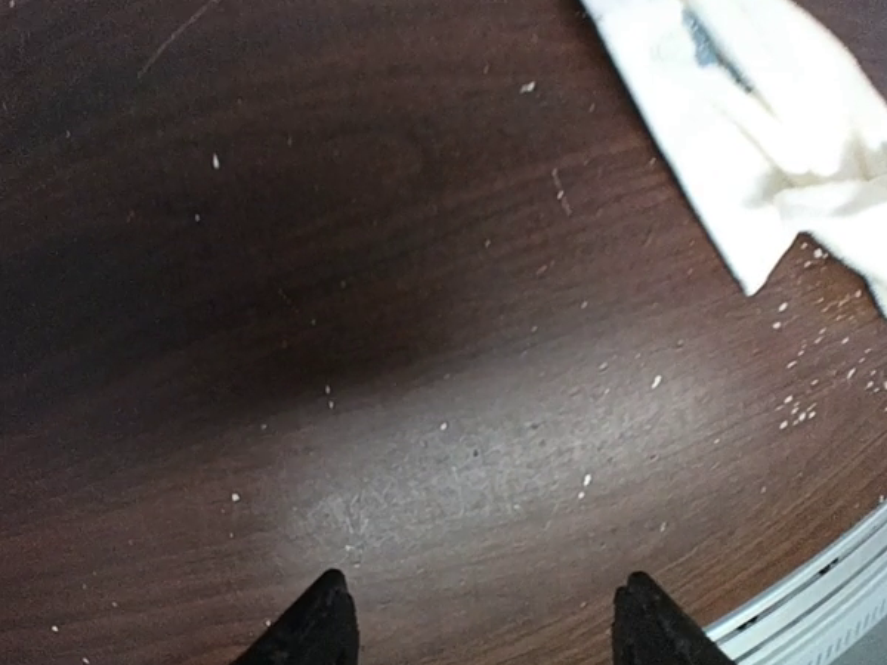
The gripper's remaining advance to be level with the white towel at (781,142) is 15 cm.
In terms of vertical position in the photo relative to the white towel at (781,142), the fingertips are further down.
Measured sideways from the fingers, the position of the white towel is 14 cm to the right.
